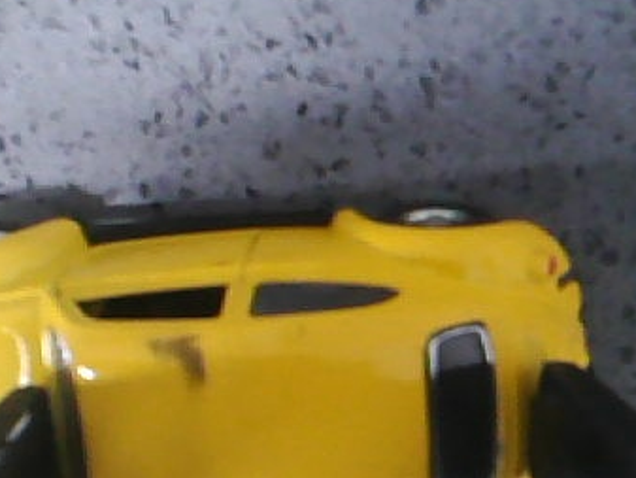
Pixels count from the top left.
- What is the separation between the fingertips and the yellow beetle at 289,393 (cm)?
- 1.1 centimetres
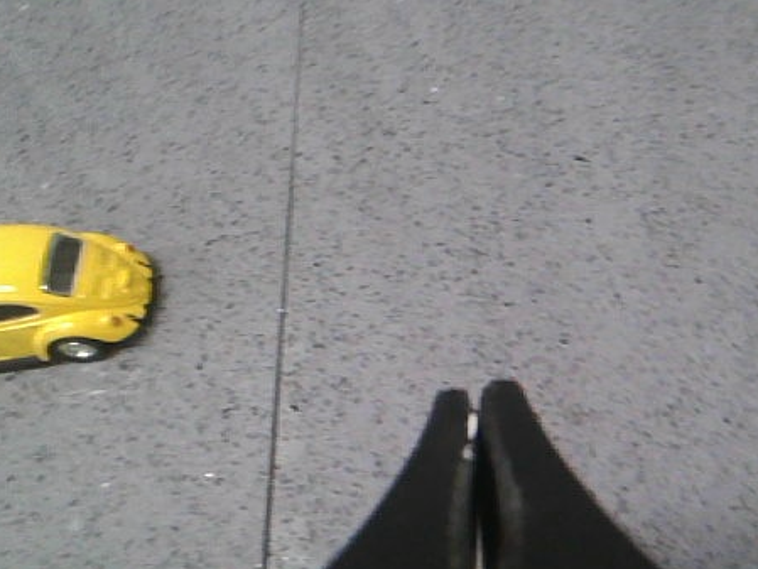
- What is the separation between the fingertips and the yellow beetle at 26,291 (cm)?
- 23.2 centimetres
